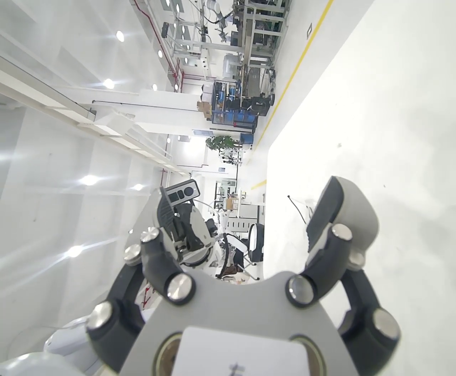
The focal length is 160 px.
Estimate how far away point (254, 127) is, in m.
5.46
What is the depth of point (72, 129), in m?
4.10
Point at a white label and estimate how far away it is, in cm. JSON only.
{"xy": [206, 351], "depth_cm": 4.5}
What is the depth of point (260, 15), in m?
2.97
